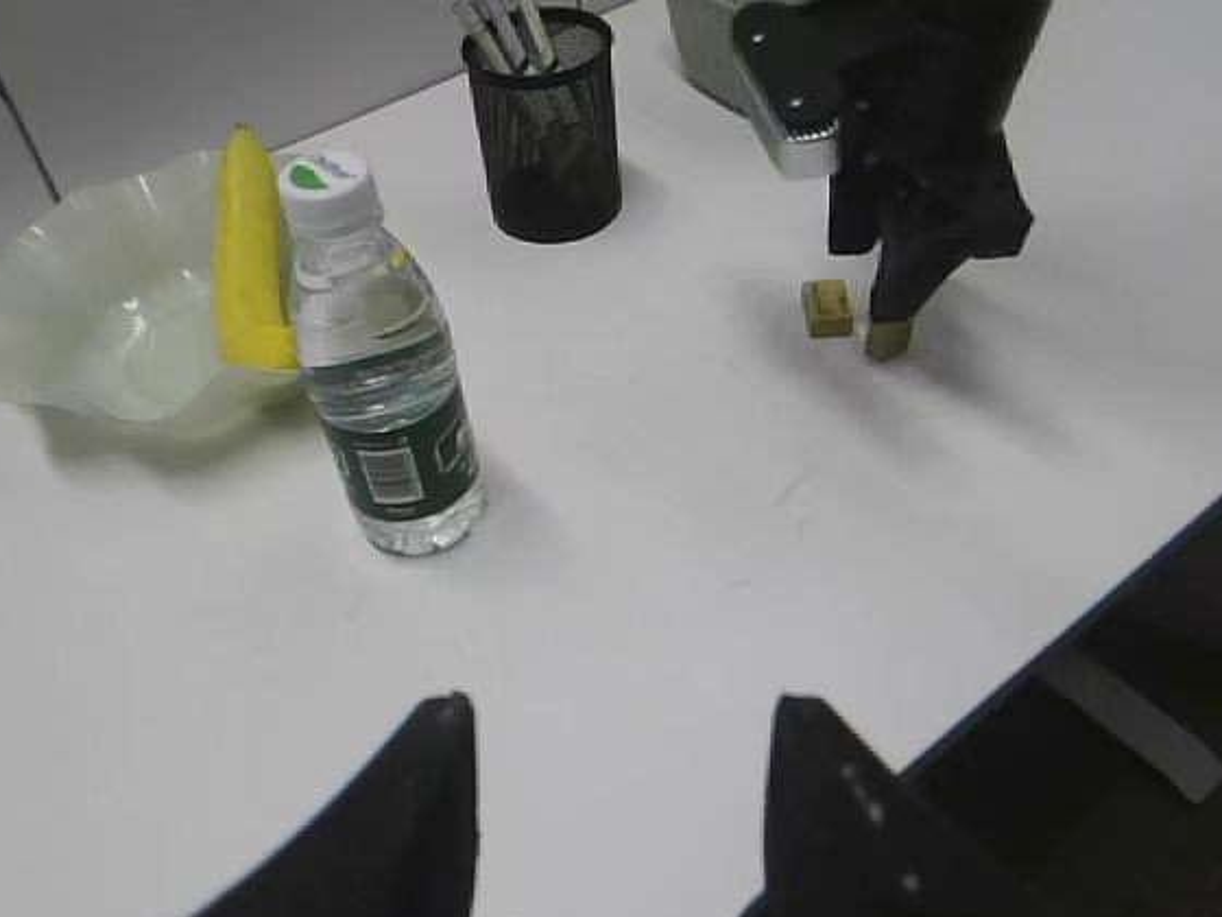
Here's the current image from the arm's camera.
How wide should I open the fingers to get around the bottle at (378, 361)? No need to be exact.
It's about 5 centimetres across.

